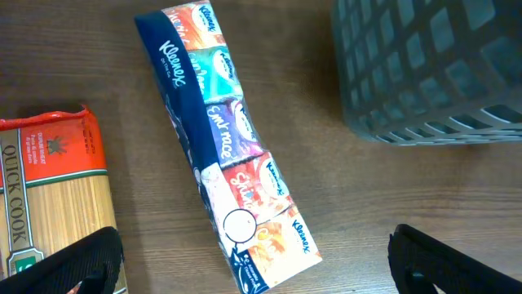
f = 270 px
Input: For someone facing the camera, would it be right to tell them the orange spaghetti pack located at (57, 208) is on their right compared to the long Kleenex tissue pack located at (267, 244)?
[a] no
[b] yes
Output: b
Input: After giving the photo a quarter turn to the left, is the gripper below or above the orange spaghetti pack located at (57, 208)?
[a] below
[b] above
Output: b
